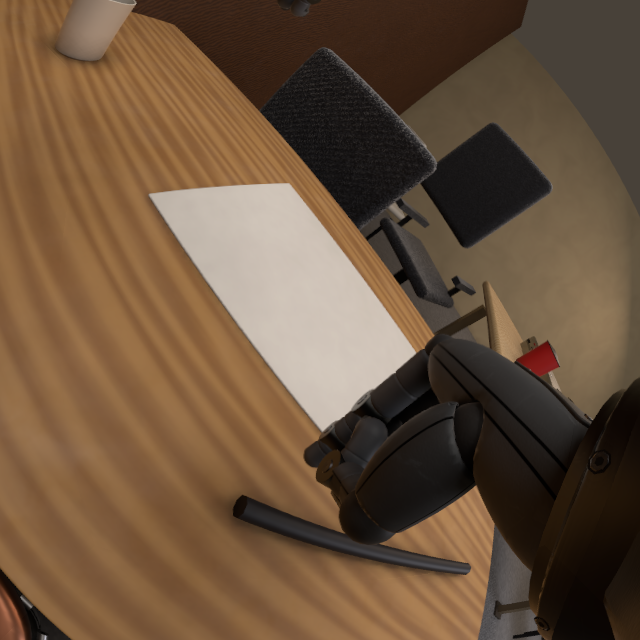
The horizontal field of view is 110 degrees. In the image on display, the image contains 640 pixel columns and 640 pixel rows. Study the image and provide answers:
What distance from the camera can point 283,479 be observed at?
21.1 centimetres

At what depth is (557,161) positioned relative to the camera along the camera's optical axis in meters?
3.008

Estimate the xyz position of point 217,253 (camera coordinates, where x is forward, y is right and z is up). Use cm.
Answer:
(27.4, -8.8, 5.7)

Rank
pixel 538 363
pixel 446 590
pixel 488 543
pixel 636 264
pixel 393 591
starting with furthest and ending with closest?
pixel 636 264 → pixel 538 363 → pixel 488 543 → pixel 446 590 → pixel 393 591

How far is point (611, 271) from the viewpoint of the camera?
3.130 meters

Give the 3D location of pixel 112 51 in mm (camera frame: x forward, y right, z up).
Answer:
(304, -302, 391)

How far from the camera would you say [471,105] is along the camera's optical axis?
3.205 meters

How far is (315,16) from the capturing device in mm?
1185

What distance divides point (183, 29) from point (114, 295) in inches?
53.49

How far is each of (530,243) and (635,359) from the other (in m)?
2.477

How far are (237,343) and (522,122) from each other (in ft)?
14.610

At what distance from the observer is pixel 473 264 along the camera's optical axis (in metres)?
3.968

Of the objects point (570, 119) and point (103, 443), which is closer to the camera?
point (103, 443)

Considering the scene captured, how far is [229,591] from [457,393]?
0.556 ft

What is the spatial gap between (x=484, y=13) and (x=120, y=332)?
345.3cm

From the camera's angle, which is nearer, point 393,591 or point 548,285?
point 393,591

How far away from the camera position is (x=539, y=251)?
3.522 meters

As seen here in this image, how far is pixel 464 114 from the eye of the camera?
329.1cm

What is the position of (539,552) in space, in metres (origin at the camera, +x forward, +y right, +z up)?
(0.037, 0.036, -0.038)

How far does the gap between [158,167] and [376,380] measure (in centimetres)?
31.5

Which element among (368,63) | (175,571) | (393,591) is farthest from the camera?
(368,63)

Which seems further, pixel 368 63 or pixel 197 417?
pixel 368 63

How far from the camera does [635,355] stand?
3253mm
